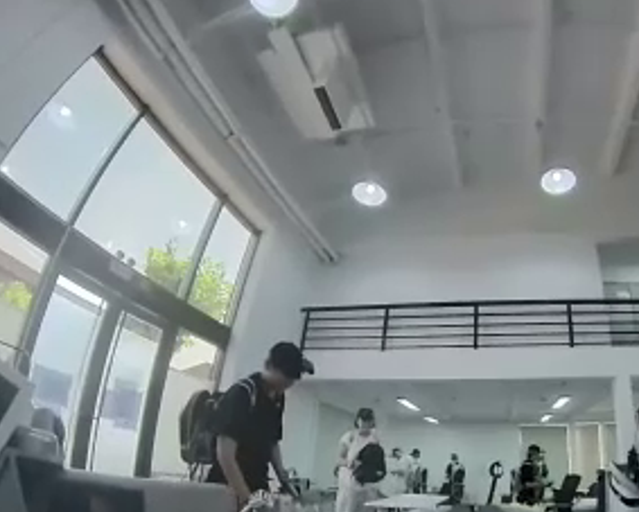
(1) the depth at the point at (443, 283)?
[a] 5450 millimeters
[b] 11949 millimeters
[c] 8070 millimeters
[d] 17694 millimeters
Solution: a
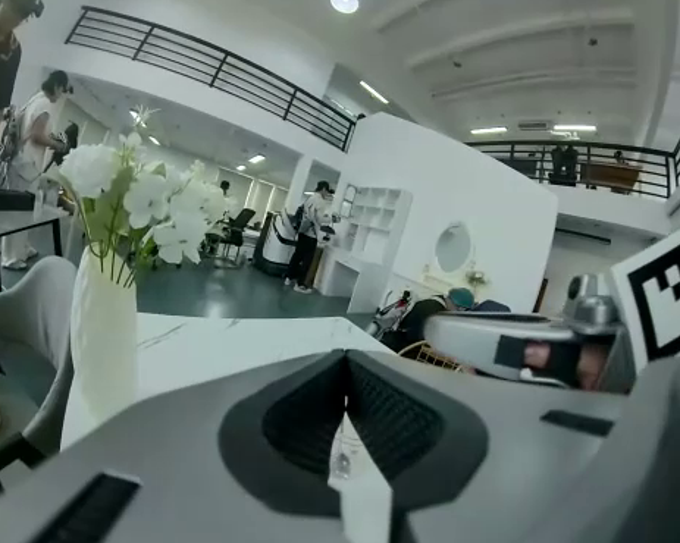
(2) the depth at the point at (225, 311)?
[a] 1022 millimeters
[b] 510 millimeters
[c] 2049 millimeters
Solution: c
